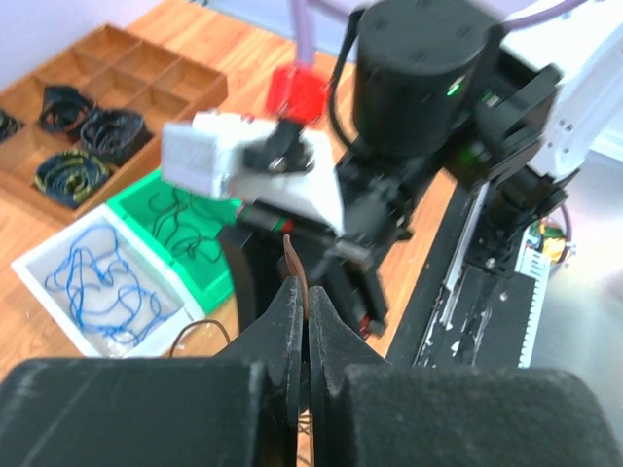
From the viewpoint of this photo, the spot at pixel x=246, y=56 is 31.9 inches away.
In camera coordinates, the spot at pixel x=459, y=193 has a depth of 26.7 inches.
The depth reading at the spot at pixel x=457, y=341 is 21.2 inches.
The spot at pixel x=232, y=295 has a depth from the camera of 21.4 inches.
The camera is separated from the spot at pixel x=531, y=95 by 9.8 inches.
